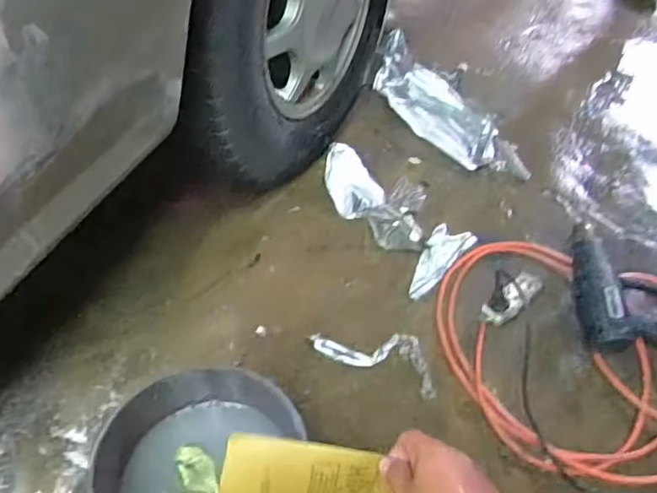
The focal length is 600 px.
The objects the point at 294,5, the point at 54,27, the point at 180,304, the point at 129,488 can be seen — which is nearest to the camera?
the point at 54,27

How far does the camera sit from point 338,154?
121.3 centimetres

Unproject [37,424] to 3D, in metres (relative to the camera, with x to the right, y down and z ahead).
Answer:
(-0.437, 0.267, 0.897)

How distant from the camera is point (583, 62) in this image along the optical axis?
4.658 feet

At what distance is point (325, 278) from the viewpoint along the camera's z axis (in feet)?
3.535

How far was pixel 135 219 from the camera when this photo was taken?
1.042 meters

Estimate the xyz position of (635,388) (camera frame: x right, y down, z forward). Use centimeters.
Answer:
(47.9, 22.2, 93.0)

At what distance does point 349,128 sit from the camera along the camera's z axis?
1279 mm

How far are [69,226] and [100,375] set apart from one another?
0.363 m

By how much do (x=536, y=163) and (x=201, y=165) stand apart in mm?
722

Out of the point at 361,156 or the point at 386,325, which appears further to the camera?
the point at 361,156

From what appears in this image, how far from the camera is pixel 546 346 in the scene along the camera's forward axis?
990 millimetres

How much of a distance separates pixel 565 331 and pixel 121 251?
0.756 m

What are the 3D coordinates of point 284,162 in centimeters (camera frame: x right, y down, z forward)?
(-8.0, -15.2, 108.2)

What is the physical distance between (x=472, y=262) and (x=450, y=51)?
27.24 inches

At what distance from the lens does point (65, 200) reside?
2.119ft

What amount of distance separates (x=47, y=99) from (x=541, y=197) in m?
0.926

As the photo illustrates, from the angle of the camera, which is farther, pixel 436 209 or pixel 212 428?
pixel 436 209

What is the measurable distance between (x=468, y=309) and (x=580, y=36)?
0.937m

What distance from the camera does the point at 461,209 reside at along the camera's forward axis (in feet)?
3.722

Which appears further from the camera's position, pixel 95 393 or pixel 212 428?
pixel 95 393

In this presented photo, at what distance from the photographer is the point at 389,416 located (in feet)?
2.923

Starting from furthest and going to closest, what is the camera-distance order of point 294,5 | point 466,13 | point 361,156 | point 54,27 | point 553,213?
point 466,13 > point 361,156 > point 553,213 > point 294,5 > point 54,27
